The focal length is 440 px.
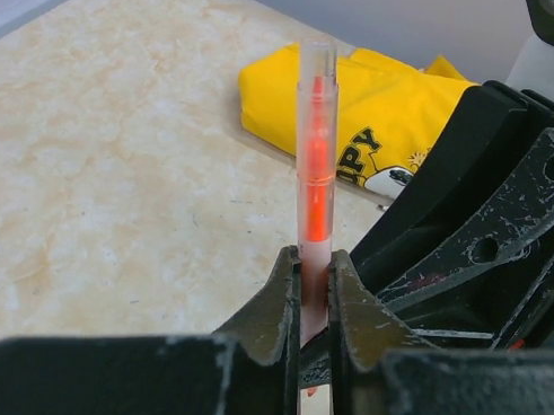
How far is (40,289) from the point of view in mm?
406

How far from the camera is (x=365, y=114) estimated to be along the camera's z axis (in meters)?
0.533

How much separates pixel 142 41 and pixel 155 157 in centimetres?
21.0

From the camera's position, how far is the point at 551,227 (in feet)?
0.409

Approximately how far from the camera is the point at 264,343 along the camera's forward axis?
0.076 metres

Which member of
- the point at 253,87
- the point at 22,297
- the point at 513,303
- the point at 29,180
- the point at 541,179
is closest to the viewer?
the point at 541,179

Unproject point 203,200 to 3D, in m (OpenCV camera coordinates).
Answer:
(-0.079, -0.008, 0.489)

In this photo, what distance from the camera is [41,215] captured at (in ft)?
1.465

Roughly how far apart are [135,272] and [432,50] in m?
0.565

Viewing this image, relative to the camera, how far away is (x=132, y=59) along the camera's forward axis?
596mm

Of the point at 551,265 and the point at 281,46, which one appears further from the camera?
the point at 281,46

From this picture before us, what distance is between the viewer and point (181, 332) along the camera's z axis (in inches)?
15.90

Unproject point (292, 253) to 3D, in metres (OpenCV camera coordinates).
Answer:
(0.005, 0.014, 0.139)

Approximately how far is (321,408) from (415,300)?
0.915ft

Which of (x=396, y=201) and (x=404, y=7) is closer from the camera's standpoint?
(x=396, y=201)

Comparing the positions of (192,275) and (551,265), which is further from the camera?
(192,275)

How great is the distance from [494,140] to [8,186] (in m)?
0.463

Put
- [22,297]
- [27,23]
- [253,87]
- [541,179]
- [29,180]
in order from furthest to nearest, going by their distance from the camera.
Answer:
[27,23] → [253,87] → [29,180] → [22,297] → [541,179]

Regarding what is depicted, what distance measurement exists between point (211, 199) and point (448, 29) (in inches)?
18.29

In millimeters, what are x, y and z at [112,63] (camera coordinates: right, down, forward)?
(-212, -186, 585)

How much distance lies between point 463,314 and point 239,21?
632mm

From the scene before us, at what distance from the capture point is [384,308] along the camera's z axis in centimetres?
9.4

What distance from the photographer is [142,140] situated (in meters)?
0.521
